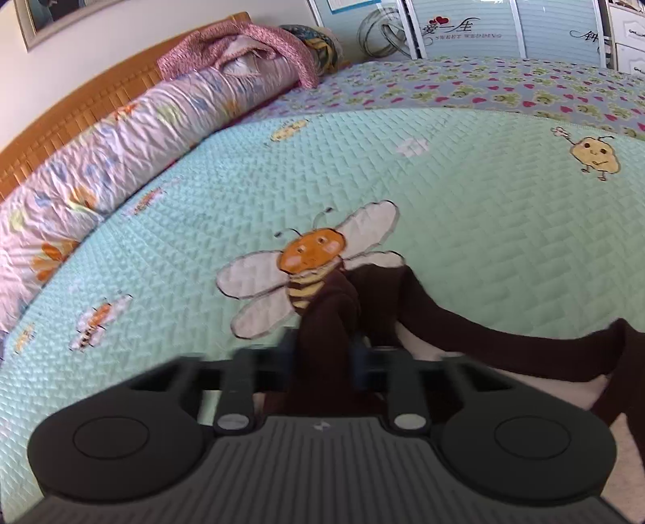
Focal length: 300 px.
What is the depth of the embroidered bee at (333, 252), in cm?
26.9
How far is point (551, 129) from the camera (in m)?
0.304
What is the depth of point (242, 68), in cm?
82.6
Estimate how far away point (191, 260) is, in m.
0.339
